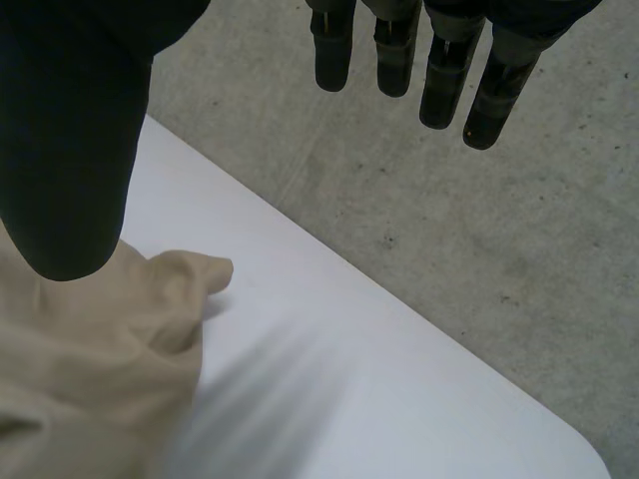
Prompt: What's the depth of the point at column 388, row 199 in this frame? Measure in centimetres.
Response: 66.3

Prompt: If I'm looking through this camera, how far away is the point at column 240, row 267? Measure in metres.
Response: 0.512

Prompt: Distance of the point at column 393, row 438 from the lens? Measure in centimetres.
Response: 38.1

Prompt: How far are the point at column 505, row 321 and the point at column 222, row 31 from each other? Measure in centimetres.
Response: 71.0

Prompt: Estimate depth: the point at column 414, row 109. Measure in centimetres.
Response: 62.1

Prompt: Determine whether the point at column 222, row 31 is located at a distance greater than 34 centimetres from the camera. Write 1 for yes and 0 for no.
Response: 1

